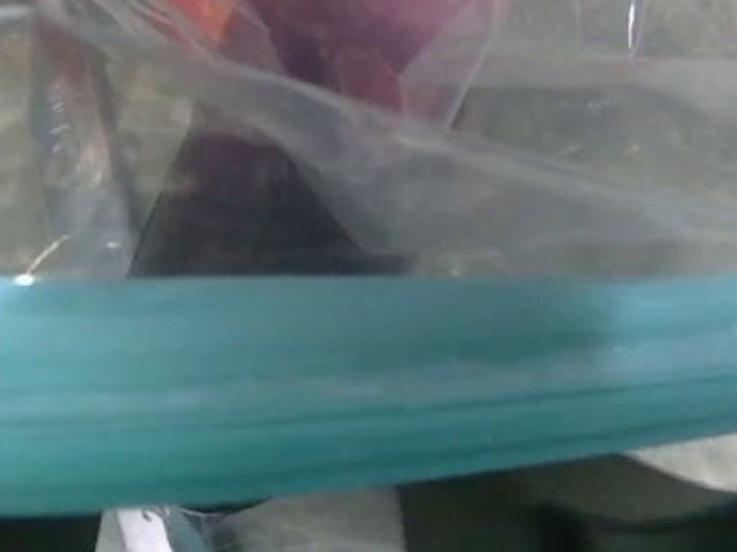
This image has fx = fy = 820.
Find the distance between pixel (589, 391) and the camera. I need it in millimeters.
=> 80 mm.
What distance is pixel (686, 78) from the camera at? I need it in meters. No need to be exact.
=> Close to 0.17 m.
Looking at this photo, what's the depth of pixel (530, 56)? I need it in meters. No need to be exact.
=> About 0.16 m from the camera.
